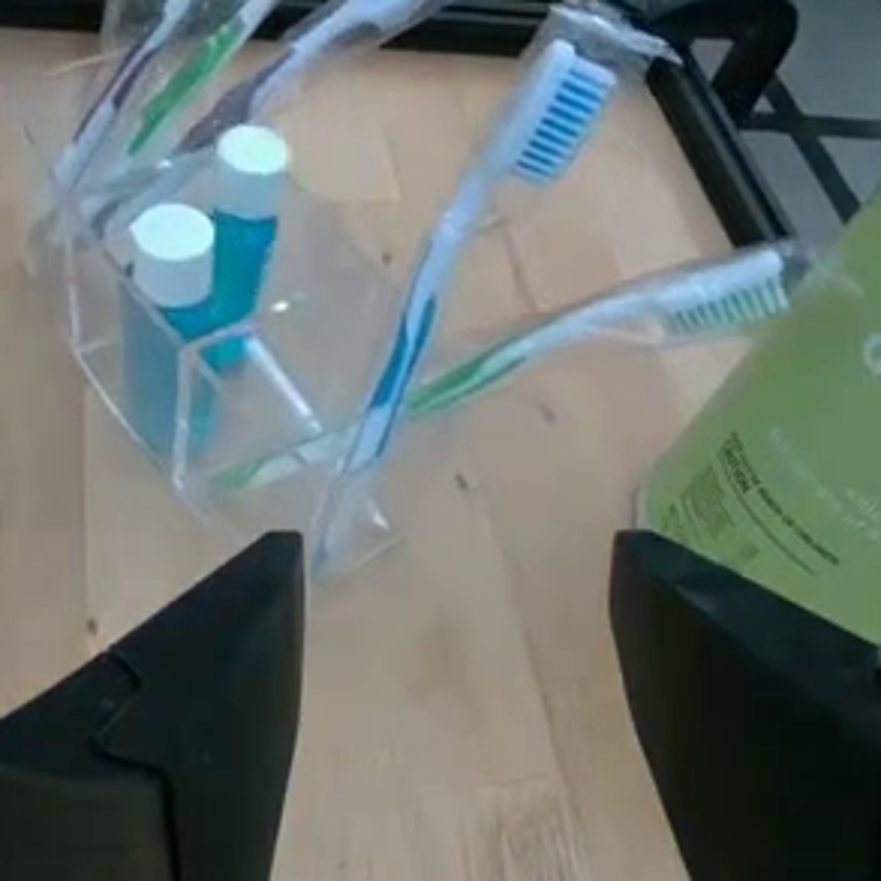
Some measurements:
To grasp the white lid located at column 172, row 236, the gripper must open about 0.8 inches.
